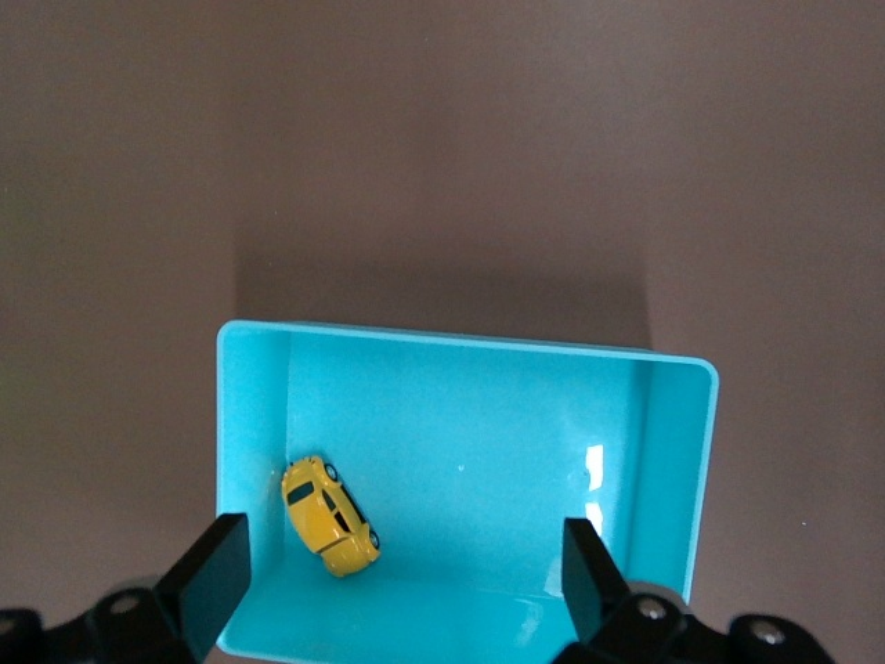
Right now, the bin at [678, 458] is twenty-seven centimetres from the gripper tips.
